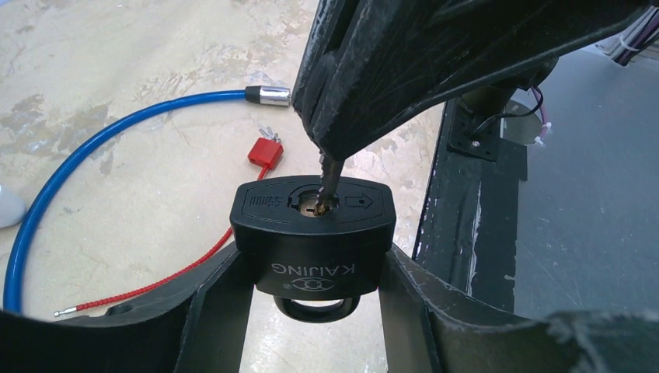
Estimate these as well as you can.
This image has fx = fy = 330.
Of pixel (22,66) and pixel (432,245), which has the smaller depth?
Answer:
Pixel (432,245) is nearer.
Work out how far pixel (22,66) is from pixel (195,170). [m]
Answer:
Roughly 0.307 m.
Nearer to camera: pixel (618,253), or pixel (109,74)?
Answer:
That's pixel (618,253).
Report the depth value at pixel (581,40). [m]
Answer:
Estimated at 0.076 m.
